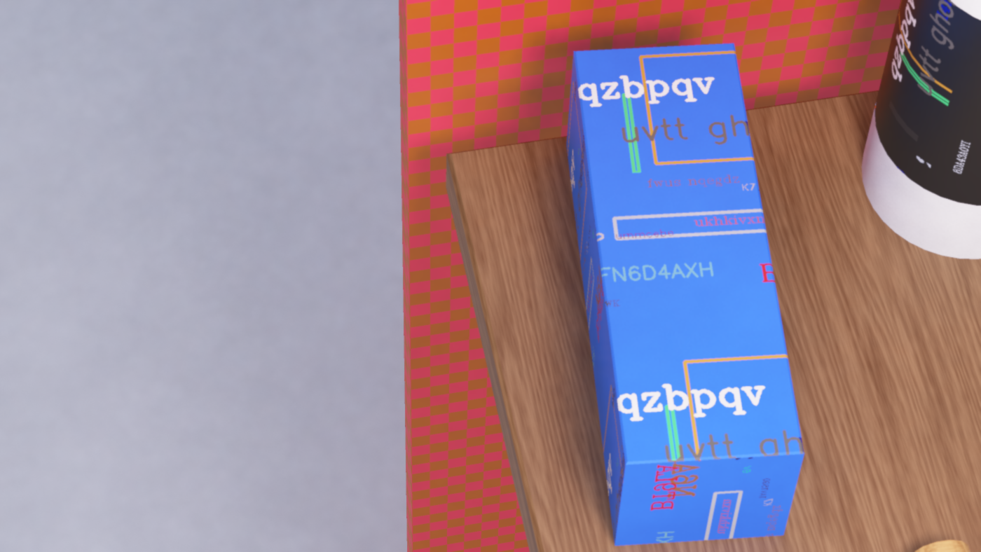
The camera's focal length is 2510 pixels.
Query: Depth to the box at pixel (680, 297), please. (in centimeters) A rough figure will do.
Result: Seen from the camera, the box at pixel (680, 297) lies at a depth of 100 centimeters.
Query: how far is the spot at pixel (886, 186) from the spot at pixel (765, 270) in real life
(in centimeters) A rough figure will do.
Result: The segment joining the spot at pixel (765, 270) and the spot at pixel (886, 186) has a length of 11 centimeters.
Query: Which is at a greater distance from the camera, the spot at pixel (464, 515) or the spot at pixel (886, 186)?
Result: Of the spot at pixel (464, 515) and the spot at pixel (886, 186), the one farther from the camera is the spot at pixel (464, 515).
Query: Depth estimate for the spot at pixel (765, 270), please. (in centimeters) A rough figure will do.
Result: The spot at pixel (765, 270) appears at a camera distance of 101 centimeters.
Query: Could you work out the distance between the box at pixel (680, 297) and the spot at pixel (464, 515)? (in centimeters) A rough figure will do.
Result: Straight-line distance, the box at pixel (680, 297) to the spot at pixel (464, 515): 54 centimeters.
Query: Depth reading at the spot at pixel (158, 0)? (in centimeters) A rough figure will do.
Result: From the lens, the spot at pixel (158, 0) is about 221 centimeters away.
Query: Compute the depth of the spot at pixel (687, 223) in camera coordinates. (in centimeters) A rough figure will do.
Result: The spot at pixel (687, 223) sits 102 centimeters from the camera.
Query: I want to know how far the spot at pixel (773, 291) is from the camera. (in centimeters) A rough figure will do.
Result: The spot at pixel (773, 291) sits 100 centimeters from the camera.
